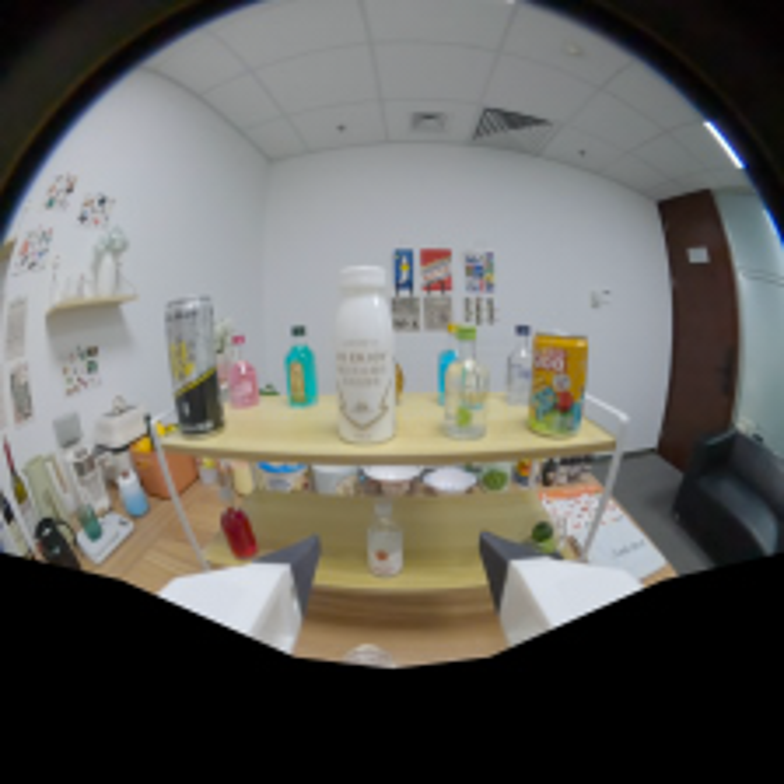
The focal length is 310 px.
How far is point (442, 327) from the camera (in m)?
2.025
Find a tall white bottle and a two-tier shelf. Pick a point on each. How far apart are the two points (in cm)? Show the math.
Tall white bottle: pixel (365, 355), depth ~ 24.1 cm
Two-tier shelf: pixel (421, 442), depth ~ 26.2 cm
Offset in the image plane ~ 8.7 cm
Depth offset = 26.2 - 24.1 = 2.1 cm
Distance = sqrt(offset in the image plane**2 + depth offset**2) = sqrt(8.7**2 + 2.1**2) = 8.9 cm
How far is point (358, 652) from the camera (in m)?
0.263
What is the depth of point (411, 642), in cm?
33.5
